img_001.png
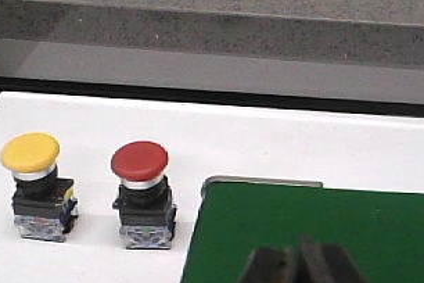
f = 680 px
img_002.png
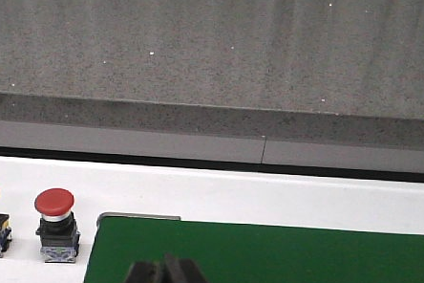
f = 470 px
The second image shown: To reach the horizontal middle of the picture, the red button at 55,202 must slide right.
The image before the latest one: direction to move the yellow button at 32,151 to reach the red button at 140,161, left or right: right
